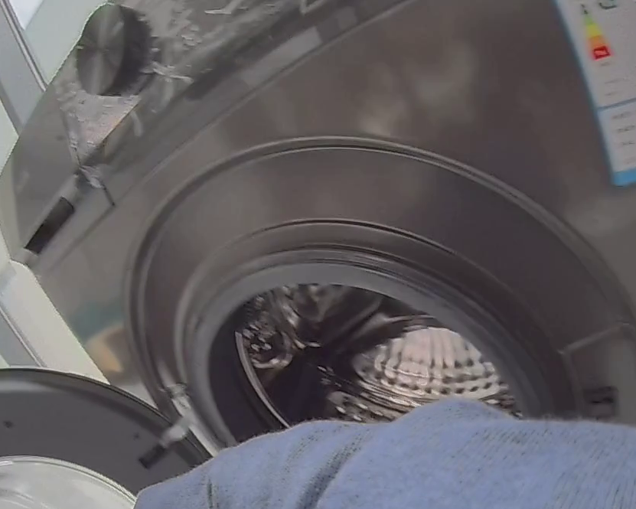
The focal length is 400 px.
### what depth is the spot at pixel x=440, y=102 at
The spot at pixel x=440, y=102 sits about 18.7 cm away.

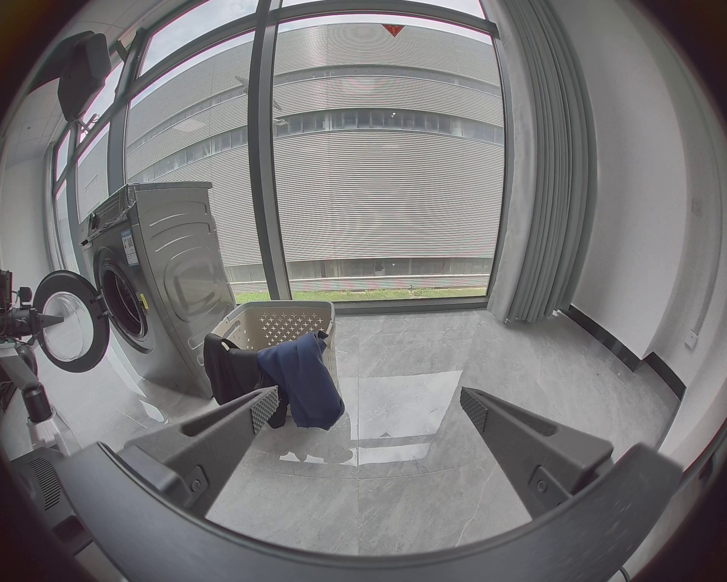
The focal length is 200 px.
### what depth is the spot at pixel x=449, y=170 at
The spot at pixel x=449, y=170 sits about 99.4 cm away.

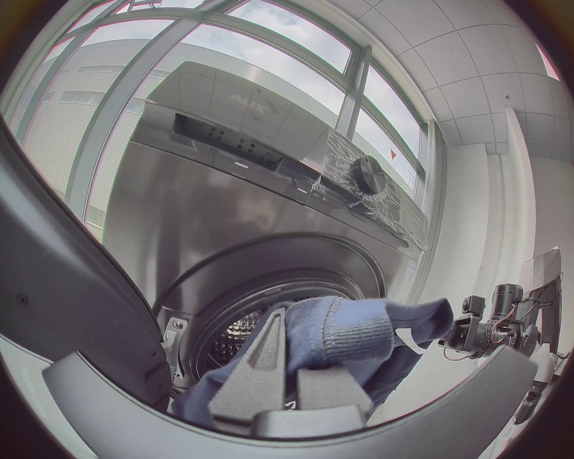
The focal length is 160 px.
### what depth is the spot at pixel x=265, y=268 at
The spot at pixel x=265, y=268 sits about 18.5 cm away.

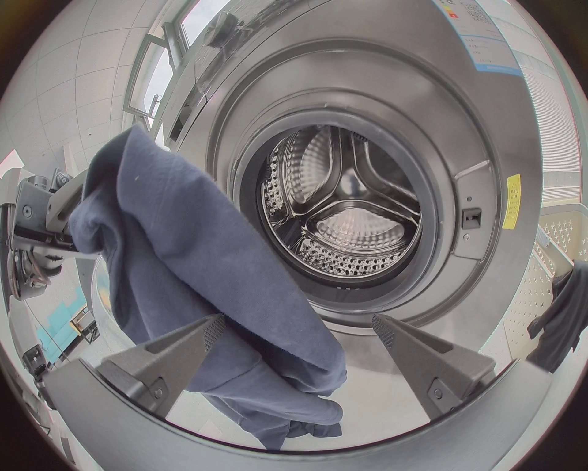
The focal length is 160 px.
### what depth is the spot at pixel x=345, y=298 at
The spot at pixel x=345, y=298 sits about 27.9 cm away.

